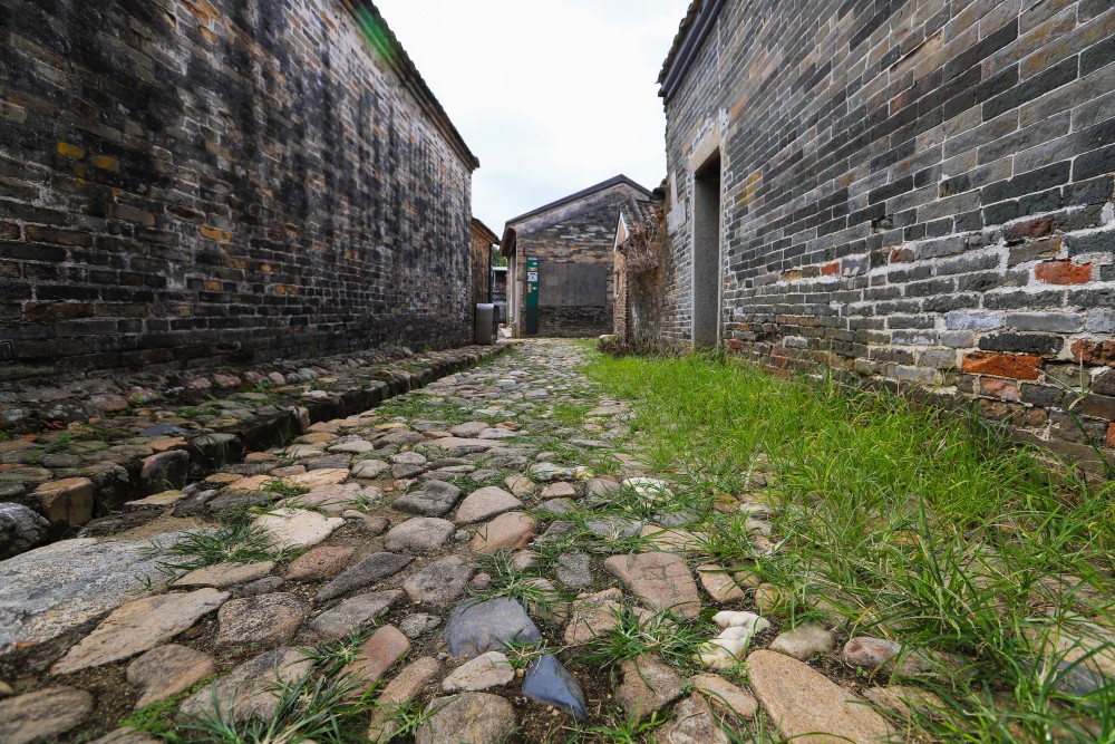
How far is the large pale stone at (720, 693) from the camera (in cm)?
87.1
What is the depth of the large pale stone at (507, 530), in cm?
156.5
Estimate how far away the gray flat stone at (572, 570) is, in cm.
133.2
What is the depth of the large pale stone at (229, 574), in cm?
129.4
